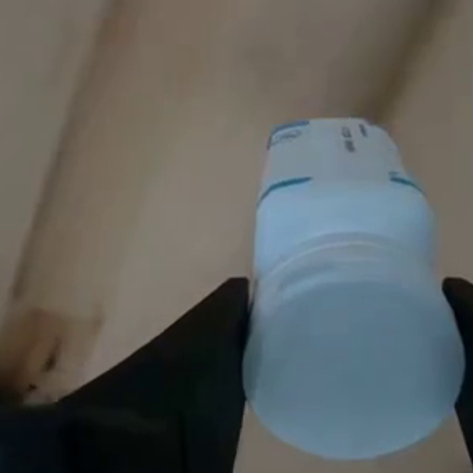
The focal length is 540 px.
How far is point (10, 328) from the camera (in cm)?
26.5
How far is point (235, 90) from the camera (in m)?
0.231
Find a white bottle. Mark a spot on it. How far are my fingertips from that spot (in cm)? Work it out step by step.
Where the fingertips would meet: at (349, 309), depth ~ 11.0 cm
White bottle: at (353, 353), depth ~ 9.1 cm
Forward = object depth - fingertip depth = 9.1 - 11.0 = -1.9 cm
Right of the fingertips ~ -0.1 cm
Down from the fingertips ~ 0.4 cm
Straight-line distance = sqrt(forward**2 + right**2 + down**2) = sqrt((-1.9)**2 + (-0.1)**2 + 0.4**2) = 1.9 cm
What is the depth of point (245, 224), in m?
0.254
